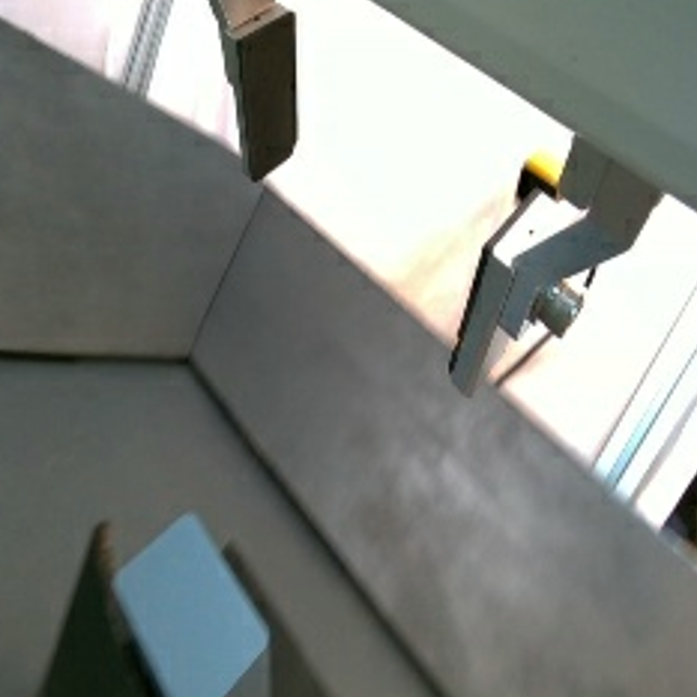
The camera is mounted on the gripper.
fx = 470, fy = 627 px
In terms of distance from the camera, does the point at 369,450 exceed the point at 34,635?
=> yes
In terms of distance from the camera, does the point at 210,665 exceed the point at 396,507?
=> no
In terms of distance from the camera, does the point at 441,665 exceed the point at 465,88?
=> no
